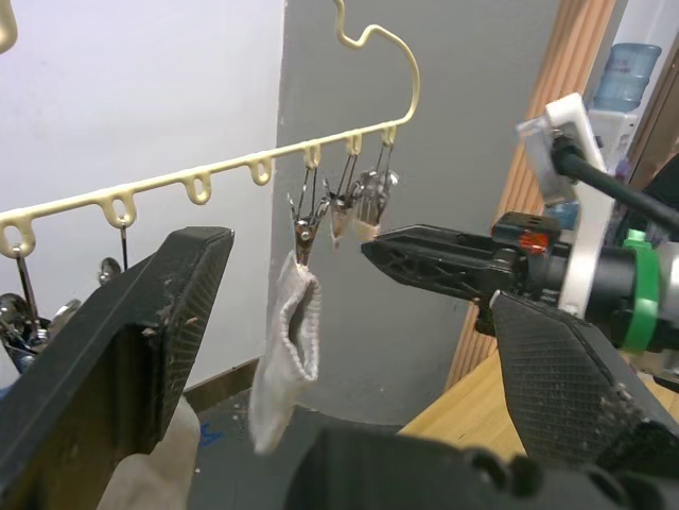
Can you measure the spot at pixel x=214, y=283 to the spot at pixel x=266, y=35?
Options: 51.6 in | 35.6 in
Answer: 35.6 in
Is the distance from the camera to the spot at pixel x=639, y=466 greater than the distance to the spot at pixel x=214, y=283?
Options: No | Yes
Answer: No
How much distance lies between the spot at pixel x=639, y=466 and the spot at pixel x=116, y=387, point to point?
Options: 3.2 in | 5.2 in
Answer: 3.2 in
